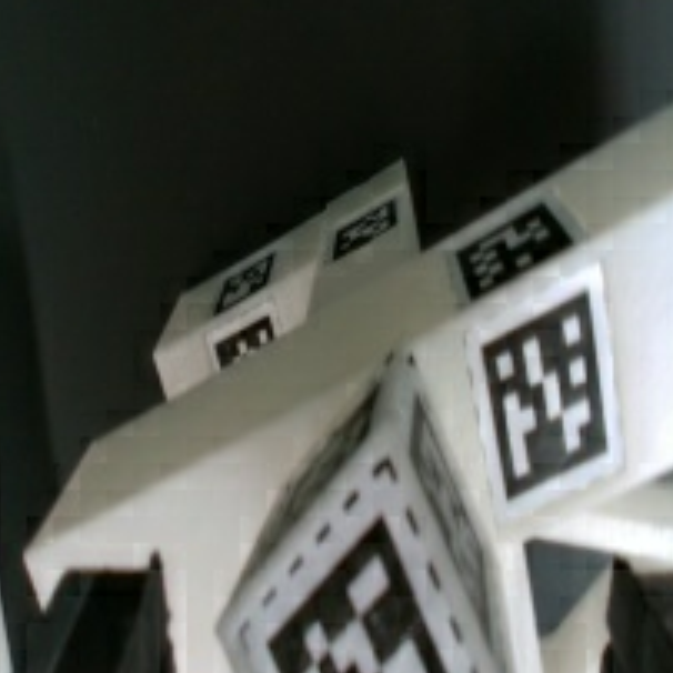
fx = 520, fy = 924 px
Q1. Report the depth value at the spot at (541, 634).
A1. Around 9.0 in

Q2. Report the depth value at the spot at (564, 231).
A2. Around 4.0 in

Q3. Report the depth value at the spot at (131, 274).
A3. Around 8.2 in

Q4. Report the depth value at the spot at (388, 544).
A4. Around 2.7 in

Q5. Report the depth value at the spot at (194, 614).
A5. Around 4.5 in

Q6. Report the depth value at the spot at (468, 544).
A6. Around 3.3 in

